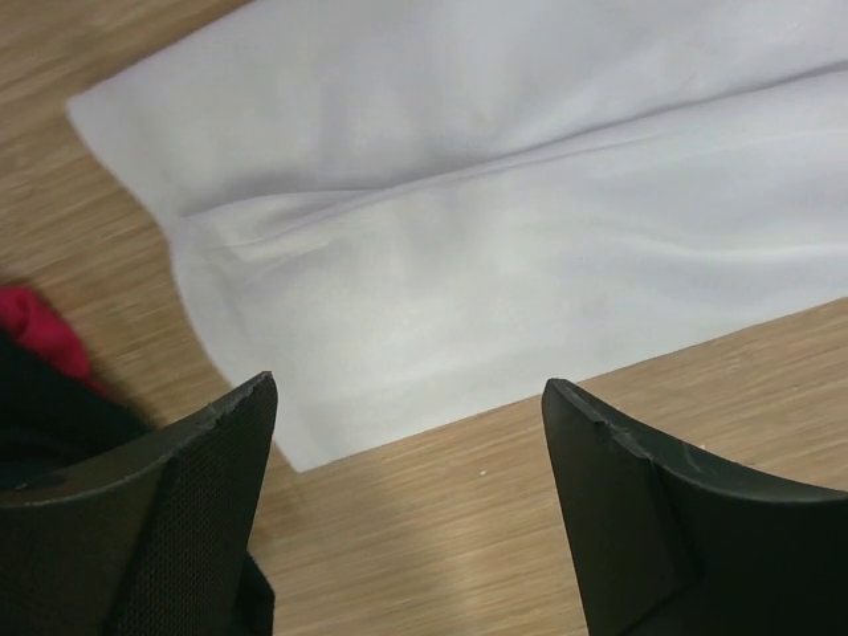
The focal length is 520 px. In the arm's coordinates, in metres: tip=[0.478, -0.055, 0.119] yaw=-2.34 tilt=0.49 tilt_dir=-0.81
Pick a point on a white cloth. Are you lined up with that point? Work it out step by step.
White cloth: pixel (428, 208)
Spot straight below the gripper: (411, 277)
Error right in the picture ≈ 0.008 m
Error up in the picture ≈ 0.032 m
Picture right, in the arm's axes = (cos(yaw), sin(yaw)) = (cos(-2.34), sin(-2.34)) = (-0.696, -0.718)
Picture up, in the arm's axes = (-sin(yaw), cos(yaw)) = (0.718, -0.696)
Move = error right * picture right + error up * picture up = 0.008 * (-0.696, -0.718) + 0.032 * (0.718, -0.696) = (0.017, -0.028) m
New position = tip + move = (0.478, -0.055) + (0.017, -0.028) = (0.495, -0.083) m
Length of the move = sqrt(0.017^2 + (-0.028)^2) = 0.033 m
Lined up (within 0.02 m)? 0.033 >= 0.02, so no
